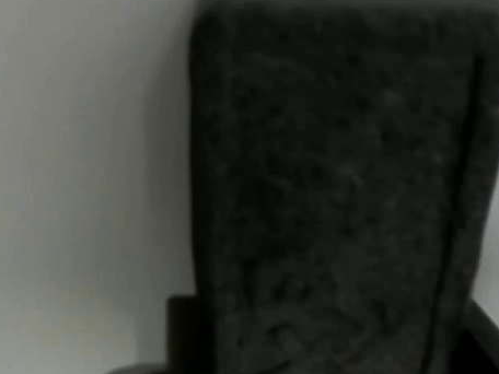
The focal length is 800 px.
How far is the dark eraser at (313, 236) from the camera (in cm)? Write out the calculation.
Real size ≈ 4.8 cm
Endpoints: (192, 230), (480, 246)
Size in pixels = √((480 - 192)² + (246 - 230)²) = 288 px
Distance from the camera = focal length × real size / size in pixels = 800 × 4.8 / 288 = 13.3 cm
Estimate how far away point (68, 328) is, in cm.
19.9
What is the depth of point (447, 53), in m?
0.119
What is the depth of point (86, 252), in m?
0.187
